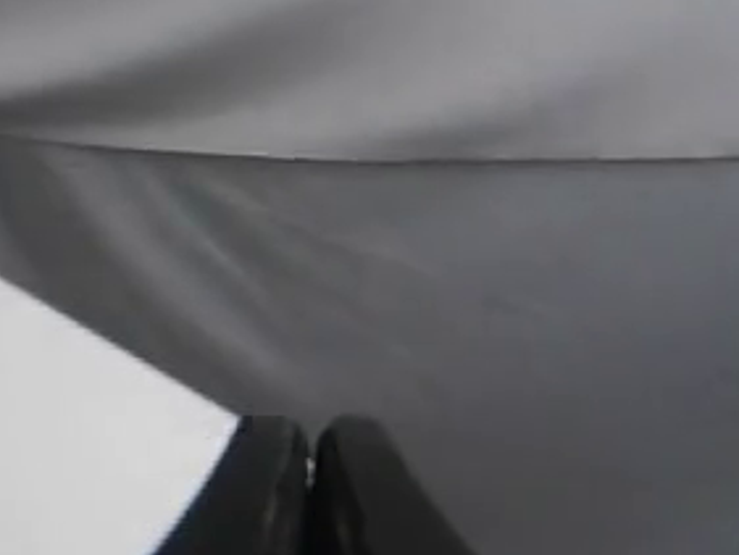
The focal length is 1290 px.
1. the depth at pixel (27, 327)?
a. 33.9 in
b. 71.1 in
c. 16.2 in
a
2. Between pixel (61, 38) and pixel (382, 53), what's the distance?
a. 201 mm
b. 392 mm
b
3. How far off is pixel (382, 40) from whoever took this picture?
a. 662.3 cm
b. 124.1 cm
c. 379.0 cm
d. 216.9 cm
b
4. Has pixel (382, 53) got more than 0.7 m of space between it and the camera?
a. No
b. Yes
b
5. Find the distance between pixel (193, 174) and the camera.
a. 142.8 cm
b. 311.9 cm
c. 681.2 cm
a
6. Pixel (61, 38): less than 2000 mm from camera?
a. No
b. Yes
b
